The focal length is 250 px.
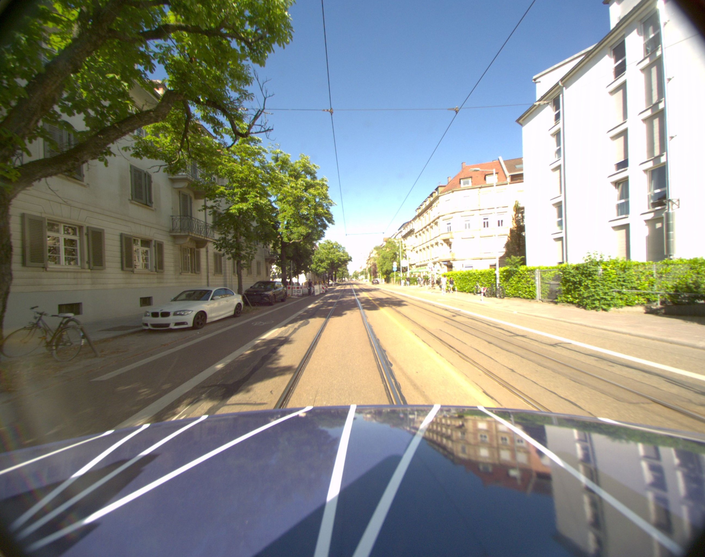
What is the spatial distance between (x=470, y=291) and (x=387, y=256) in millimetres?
42021

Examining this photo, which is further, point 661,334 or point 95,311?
point 95,311

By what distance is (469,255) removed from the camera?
39475 millimetres

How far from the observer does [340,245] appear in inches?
2644

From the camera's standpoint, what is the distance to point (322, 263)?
4647 centimetres

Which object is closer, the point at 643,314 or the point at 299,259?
the point at 643,314

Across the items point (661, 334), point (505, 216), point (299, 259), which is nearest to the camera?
point (661, 334)

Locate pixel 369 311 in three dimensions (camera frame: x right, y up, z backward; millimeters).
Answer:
(756, -1446, -11747)

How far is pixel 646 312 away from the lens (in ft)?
32.4

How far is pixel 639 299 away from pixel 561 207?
14563mm

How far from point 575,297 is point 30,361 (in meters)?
17.9

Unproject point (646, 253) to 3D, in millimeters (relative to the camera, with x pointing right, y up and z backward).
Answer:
(15763, 1490, -13323)

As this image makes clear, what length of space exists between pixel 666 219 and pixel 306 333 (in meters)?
17.7

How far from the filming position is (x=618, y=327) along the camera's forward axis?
24.5ft

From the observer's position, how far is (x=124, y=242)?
1112 centimetres

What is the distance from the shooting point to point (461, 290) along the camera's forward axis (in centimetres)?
2269

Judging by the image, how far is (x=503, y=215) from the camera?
37947 mm

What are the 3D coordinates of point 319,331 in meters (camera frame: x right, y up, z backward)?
(-1.12, -1.62, -8.00)

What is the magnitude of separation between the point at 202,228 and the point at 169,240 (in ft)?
11.4

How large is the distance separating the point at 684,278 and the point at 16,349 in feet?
69.3

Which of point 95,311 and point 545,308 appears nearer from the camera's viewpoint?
point 95,311

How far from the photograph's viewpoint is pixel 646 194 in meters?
13.2

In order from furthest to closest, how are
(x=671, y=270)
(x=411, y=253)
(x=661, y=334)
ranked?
1. (x=411, y=253)
2. (x=671, y=270)
3. (x=661, y=334)
